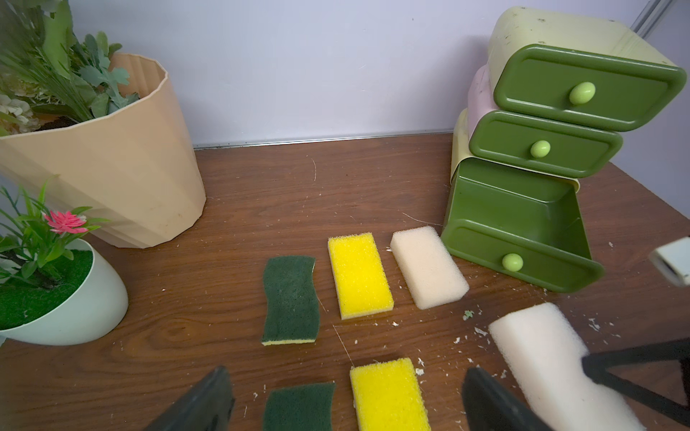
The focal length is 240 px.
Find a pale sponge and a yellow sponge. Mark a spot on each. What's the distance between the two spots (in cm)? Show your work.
Pale sponge: pixel (435, 279), depth ≈ 33.3 cm
Yellow sponge: pixel (365, 297), depth ≈ 31.7 cm
Difference across the image ≈ 9.9 cm
Depth difference = 33.3 − 31.7 = 1.6 cm
Straight-line distance = √(difference across the image² + depth difference²) = √(9.9² + 1.6²) = 10.0 cm
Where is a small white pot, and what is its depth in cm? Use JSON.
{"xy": [92, 311], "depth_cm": 25.6}
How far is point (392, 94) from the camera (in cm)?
54.2
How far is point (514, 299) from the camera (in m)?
0.35
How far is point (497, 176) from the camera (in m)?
0.47
